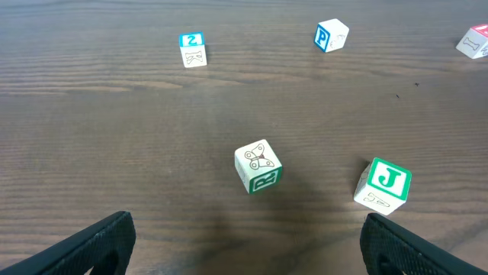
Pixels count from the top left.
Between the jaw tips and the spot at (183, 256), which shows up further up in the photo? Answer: The jaw tips
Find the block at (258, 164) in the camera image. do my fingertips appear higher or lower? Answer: Lower
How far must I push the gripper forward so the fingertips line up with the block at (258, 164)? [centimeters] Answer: ~9.9 cm
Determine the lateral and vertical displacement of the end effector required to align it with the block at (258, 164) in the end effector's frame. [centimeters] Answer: Right: 1.1 cm and down: 3.5 cm
